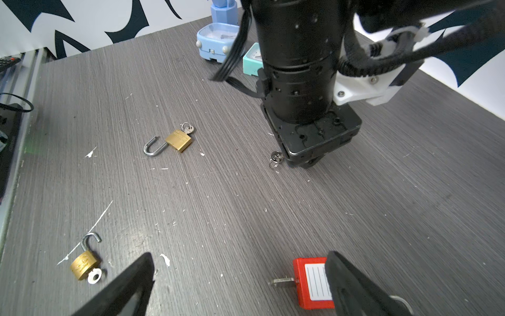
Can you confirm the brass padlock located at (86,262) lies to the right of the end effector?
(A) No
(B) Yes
A
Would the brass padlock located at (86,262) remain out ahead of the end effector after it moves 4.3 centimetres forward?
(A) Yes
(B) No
A
